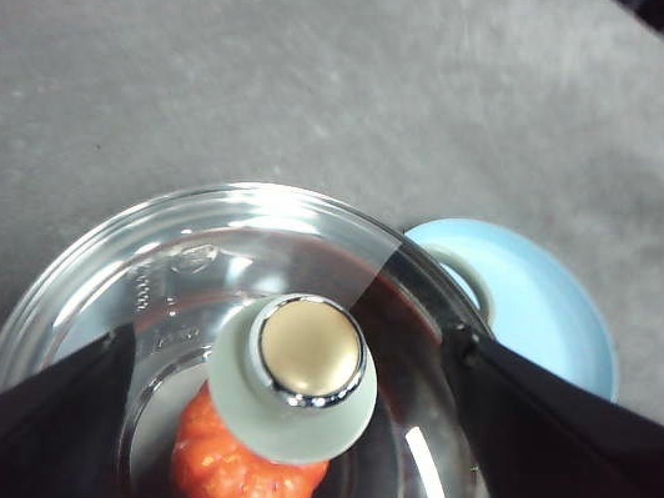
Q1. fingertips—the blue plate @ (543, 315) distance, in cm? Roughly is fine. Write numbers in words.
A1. forty-two centimetres

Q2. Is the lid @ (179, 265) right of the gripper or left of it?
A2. left

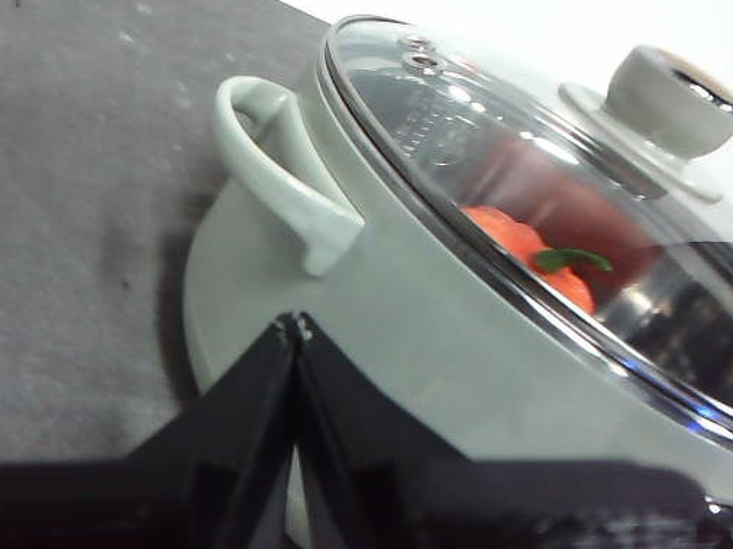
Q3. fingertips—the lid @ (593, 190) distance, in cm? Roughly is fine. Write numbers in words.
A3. twenty-four centimetres

